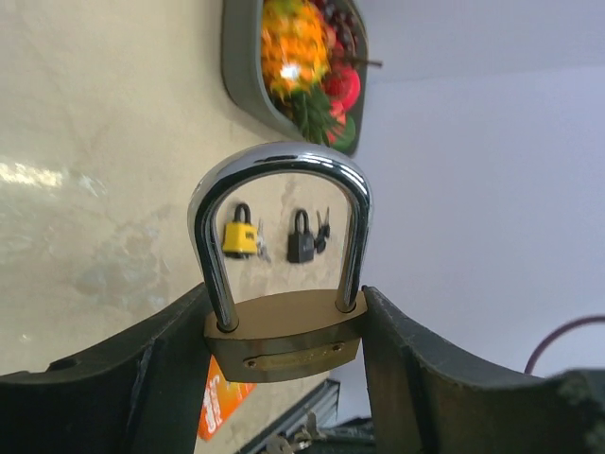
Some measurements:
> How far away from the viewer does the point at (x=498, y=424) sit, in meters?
about 0.049 m
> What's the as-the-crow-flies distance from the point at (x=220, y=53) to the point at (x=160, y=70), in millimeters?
about 94 mm
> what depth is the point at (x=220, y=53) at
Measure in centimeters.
about 41.0 cm
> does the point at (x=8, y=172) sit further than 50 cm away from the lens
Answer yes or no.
no
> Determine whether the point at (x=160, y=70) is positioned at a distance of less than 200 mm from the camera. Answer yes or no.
no
